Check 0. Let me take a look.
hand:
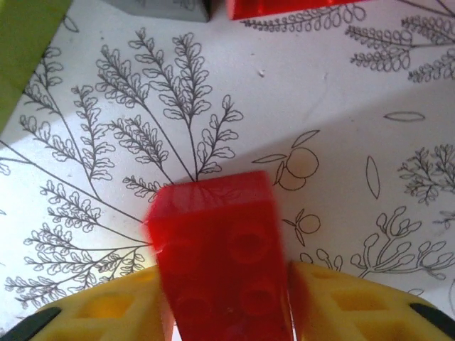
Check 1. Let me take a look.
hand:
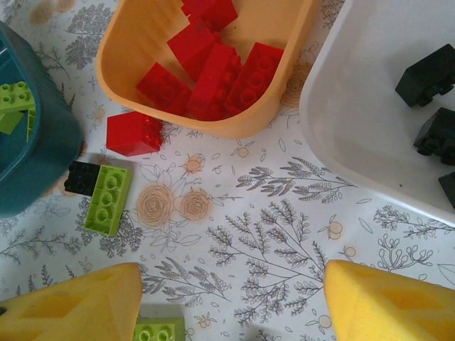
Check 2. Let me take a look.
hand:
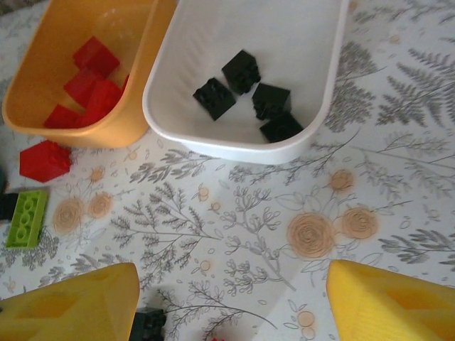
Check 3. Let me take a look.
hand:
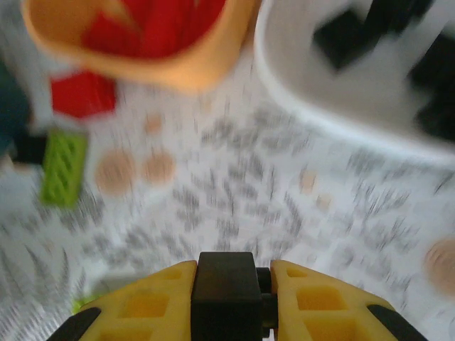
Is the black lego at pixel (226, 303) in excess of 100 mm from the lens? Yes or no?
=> No.
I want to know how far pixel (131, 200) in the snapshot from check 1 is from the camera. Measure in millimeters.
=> 273 mm.
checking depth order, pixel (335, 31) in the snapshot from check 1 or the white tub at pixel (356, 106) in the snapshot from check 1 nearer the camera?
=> Pixel (335, 31) in the snapshot from check 1.
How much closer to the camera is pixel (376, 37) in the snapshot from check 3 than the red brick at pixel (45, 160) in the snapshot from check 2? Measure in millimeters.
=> 118 mm.
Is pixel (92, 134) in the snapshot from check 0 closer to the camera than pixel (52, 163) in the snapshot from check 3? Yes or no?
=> Yes.
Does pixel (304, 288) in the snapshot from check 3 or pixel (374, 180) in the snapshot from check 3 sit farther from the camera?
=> Pixel (374, 180) in the snapshot from check 3.
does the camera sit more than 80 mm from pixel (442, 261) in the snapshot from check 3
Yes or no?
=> Yes.
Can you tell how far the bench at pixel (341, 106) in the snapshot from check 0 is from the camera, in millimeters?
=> 73 mm.
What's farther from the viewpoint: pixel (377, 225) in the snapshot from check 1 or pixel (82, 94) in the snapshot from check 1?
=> Pixel (82, 94) in the snapshot from check 1.
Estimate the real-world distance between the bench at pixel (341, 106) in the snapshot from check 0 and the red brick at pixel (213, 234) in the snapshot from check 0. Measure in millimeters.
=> 47 mm.
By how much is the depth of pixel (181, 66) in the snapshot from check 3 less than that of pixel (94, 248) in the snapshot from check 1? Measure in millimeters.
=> 109 mm.
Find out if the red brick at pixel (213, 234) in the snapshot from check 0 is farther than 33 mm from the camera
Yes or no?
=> Yes.
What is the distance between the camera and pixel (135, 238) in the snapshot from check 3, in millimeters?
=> 229 mm.
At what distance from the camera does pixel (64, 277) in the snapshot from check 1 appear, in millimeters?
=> 276 mm.
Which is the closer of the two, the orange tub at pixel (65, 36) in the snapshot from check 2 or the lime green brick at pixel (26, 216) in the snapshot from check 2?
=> The lime green brick.
